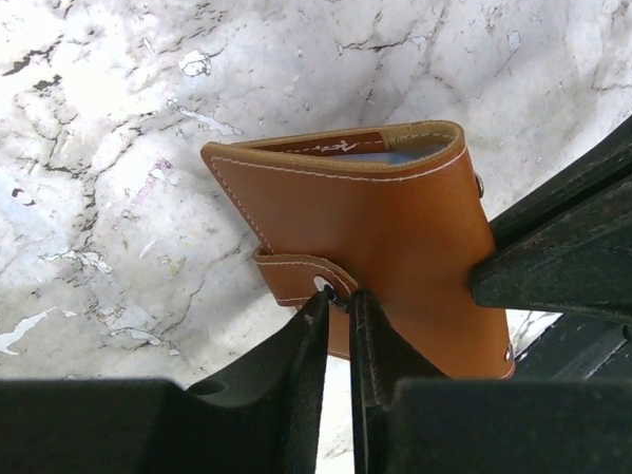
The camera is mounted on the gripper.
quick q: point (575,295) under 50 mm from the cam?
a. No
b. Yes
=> a. No
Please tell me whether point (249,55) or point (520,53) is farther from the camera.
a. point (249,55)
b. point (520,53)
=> b. point (520,53)
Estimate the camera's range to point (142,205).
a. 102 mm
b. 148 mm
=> b. 148 mm
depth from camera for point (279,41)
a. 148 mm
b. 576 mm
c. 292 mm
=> a. 148 mm
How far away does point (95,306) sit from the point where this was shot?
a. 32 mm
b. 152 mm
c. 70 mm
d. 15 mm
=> b. 152 mm
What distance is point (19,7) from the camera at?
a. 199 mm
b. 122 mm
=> b. 122 mm
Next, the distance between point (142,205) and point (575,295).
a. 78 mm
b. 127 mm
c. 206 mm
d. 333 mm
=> b. 127 mm
